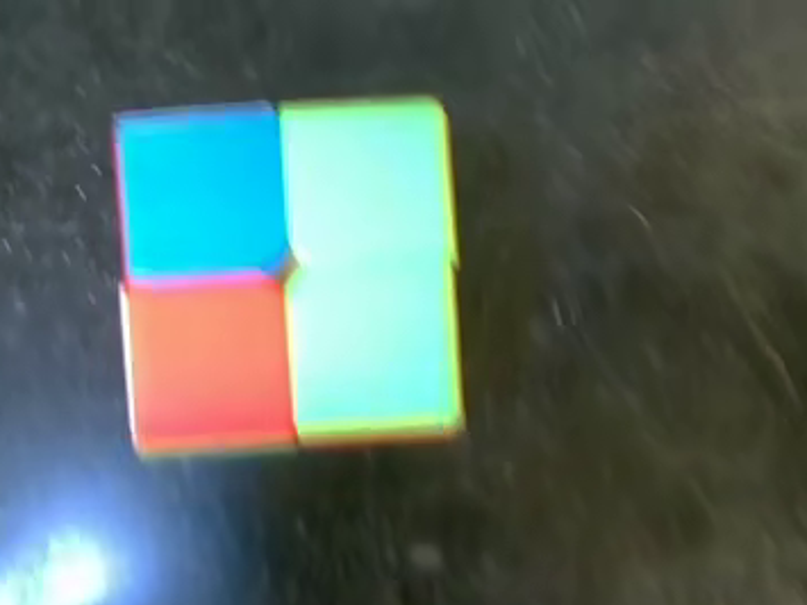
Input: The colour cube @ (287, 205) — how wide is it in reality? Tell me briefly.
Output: About 0.049 metres, judging by the image.
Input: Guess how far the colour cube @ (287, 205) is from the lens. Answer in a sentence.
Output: It's about 0.111 metres away.
